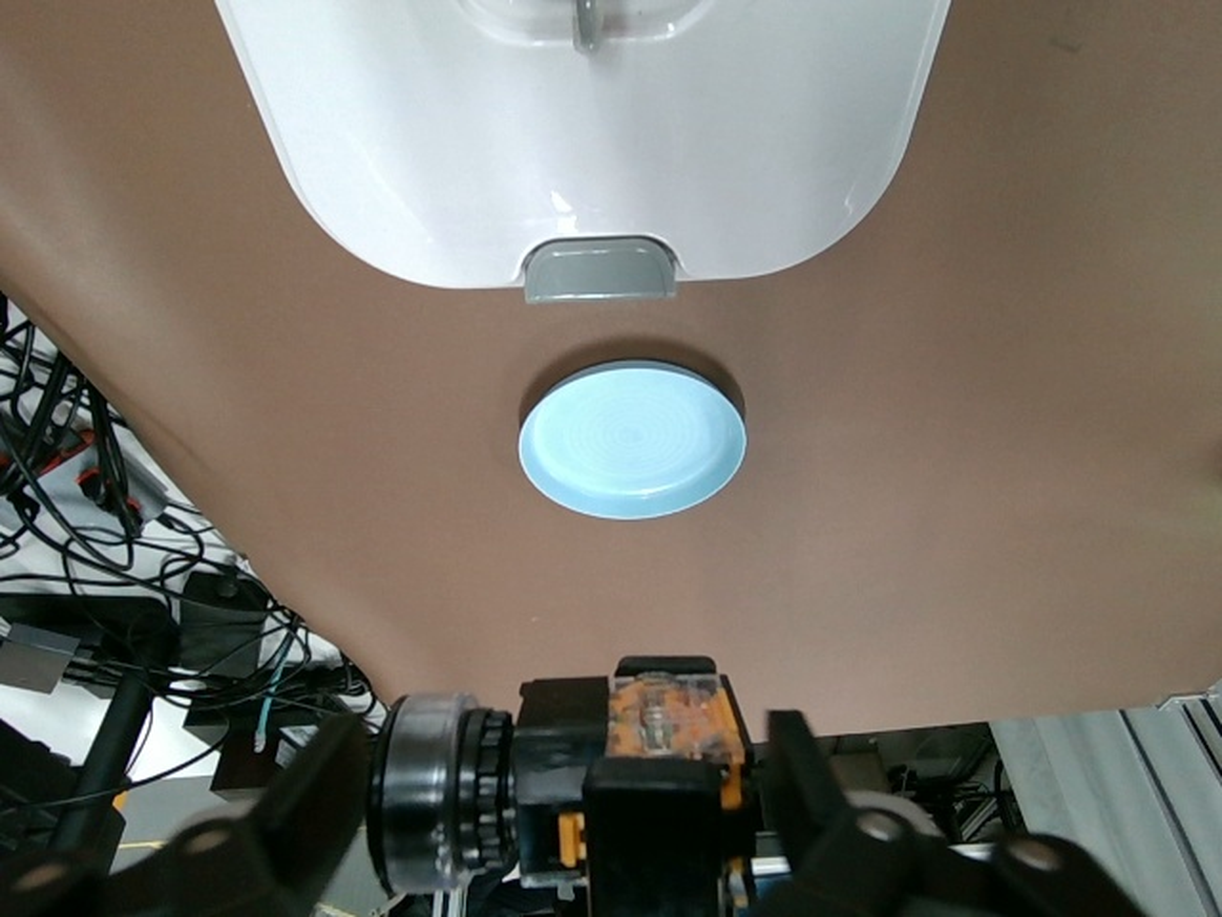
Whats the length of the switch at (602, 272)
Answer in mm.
approx. 63 millimetres
